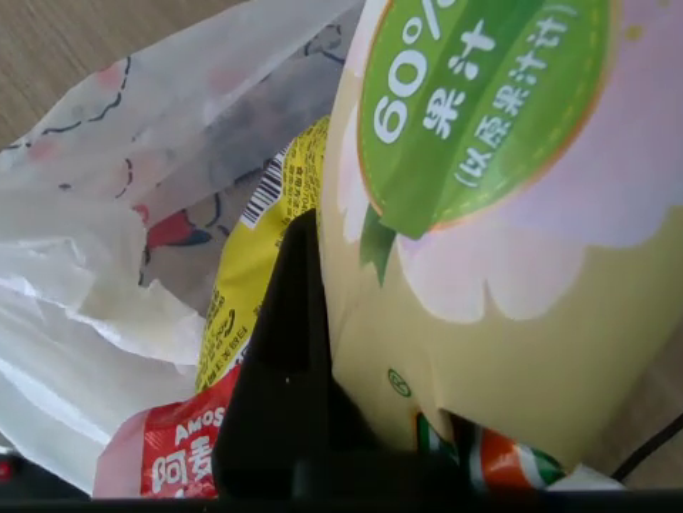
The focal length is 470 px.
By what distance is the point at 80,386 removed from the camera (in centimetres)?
14.6

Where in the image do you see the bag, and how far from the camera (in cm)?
[39, 257], 13.8 cm

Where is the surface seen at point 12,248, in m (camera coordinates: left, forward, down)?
(0.103, 0.135, -0.002)

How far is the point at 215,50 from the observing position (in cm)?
19.5

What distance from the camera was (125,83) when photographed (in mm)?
185

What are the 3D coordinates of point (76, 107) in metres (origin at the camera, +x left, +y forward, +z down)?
(0.107, 0.176, -0.060)

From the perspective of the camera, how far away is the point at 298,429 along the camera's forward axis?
66 millimetres

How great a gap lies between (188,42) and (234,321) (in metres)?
0.145

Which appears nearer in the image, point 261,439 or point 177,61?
point 261,439

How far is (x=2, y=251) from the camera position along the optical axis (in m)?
0.134

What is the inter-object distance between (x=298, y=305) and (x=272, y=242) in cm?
3.6

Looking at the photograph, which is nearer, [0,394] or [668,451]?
[0,394]

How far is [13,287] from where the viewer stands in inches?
5.27

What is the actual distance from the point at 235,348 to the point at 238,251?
29mm

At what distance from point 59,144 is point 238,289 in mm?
112

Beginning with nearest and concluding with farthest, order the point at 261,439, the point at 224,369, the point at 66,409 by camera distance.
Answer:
the point at 261,439 < the point at 224,369 < the point at 66,409

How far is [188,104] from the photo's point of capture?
190 millimetres

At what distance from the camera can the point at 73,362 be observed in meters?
0.147
